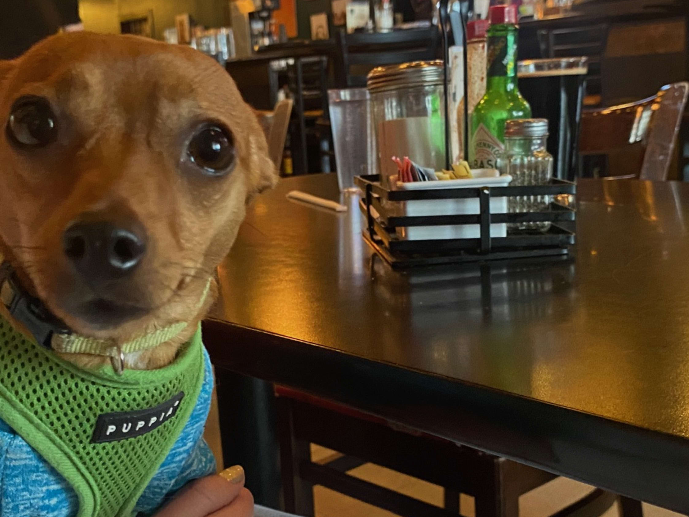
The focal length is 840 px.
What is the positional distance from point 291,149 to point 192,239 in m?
4.51

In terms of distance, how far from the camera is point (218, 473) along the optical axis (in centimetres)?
90

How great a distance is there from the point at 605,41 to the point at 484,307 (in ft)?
11.8

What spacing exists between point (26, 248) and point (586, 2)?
137 inches

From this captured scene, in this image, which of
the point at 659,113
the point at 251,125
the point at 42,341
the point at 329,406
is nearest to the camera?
the point at 42,341

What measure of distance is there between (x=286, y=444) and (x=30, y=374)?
2.70 ft

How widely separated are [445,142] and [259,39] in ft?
22.6

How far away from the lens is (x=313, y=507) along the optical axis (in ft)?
4.90

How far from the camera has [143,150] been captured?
0.68 m

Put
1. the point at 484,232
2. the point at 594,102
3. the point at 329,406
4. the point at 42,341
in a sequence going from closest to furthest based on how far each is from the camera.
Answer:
the point at 42,341
the point at 484,232
the point at 329,406
the point at 594,102

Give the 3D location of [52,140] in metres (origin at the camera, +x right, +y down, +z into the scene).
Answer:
(-0.23, -0.09, 0.67)

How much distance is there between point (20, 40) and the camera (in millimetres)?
3579

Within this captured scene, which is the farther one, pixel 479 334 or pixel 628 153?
pixel 628 153

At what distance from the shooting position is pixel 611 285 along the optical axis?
83 cm

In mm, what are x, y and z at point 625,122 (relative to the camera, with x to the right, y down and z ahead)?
(657, -318, 1934)

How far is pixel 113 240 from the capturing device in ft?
1.92

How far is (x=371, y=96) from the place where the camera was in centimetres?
138

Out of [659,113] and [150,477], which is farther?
[659,113]

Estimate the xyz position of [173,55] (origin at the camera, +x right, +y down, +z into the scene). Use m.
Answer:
(-0.15, -0.17, 0.72)

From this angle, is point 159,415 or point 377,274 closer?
point 159,415

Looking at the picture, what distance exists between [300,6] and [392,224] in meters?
8.08

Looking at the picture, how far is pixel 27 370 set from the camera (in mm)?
641

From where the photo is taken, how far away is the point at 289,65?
550 cm
